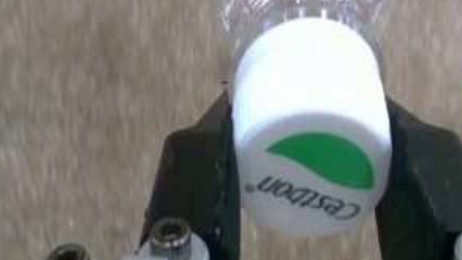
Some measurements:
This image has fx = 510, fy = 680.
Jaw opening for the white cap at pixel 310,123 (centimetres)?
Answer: about 3.1 centimetres
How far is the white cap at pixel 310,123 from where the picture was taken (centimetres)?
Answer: about 9.9 centimetres
